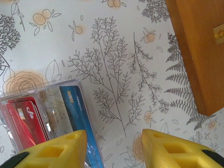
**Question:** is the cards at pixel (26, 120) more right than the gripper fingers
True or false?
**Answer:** False.

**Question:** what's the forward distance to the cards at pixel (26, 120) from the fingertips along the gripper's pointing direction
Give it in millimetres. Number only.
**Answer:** 27

